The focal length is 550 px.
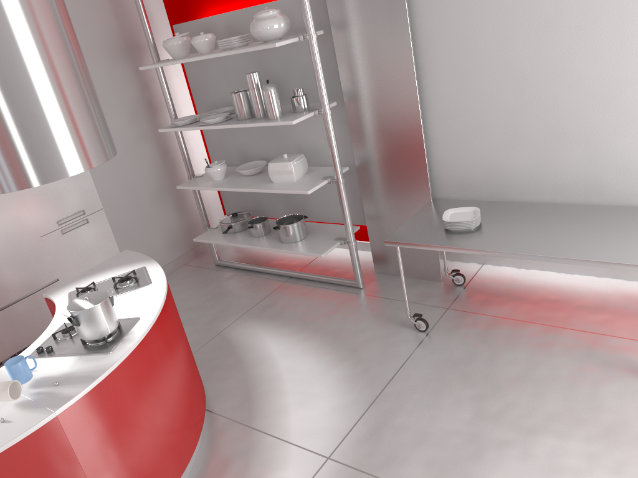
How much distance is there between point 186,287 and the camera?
16.7ft

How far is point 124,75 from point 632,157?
4.07m

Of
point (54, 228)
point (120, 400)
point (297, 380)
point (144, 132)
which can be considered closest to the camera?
point (120, 400)

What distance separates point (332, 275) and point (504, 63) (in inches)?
86.2

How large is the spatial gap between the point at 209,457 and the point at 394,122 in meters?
2.46

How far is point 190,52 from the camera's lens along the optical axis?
4.84 meters

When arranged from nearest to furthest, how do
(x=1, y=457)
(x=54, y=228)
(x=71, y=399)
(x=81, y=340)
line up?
(x=1, y=457)
(x=71, y=399)
(x=81, y=340)
(x=54, y=228)

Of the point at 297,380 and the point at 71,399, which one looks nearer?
the point at 71,399

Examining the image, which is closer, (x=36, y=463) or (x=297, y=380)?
(x=36, y=463)

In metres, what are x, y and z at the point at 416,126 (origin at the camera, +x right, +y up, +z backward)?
(0.67, 0.78, -3.79)

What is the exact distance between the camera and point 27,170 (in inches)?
90.6

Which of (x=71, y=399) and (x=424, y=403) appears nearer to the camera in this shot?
(x=71, y=399)

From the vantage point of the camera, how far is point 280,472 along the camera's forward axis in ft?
9.23

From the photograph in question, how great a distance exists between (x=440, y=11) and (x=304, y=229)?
1.91 m

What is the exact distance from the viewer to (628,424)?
8.68 ft

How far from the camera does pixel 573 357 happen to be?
3160 millimetres

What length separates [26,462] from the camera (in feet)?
6.85

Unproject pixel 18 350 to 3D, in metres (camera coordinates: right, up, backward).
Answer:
(-2.38, -0.89, -4.38)

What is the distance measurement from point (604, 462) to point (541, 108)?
1989mm

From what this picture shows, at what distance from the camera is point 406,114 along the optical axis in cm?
380

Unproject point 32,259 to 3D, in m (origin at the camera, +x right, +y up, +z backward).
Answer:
(-2.29, -0.17, -4.41)

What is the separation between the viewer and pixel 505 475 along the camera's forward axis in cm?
252

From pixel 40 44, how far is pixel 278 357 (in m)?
2.36
